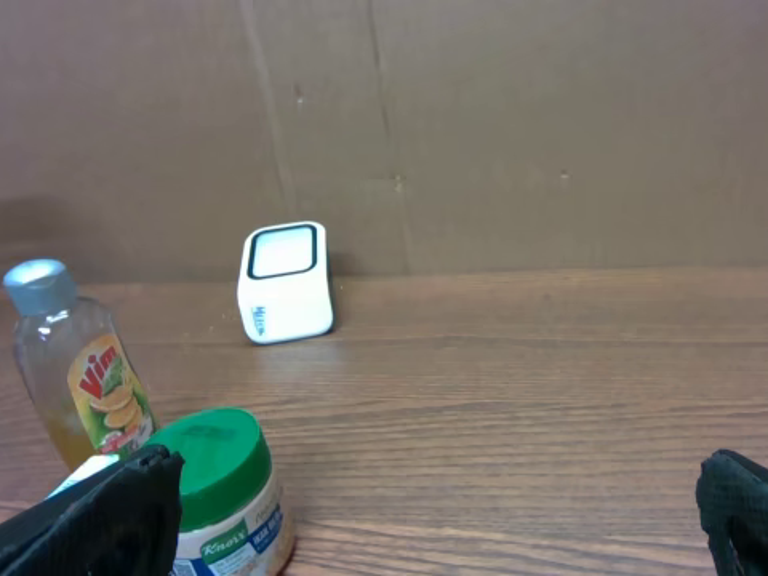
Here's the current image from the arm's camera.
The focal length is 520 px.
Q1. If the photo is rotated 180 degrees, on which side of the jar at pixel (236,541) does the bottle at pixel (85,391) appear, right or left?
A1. Right

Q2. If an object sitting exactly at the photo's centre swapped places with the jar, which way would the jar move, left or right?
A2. Right

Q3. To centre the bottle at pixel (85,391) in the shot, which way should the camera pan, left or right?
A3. Left

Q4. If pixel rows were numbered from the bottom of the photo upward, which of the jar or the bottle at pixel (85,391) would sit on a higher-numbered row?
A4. The bottle

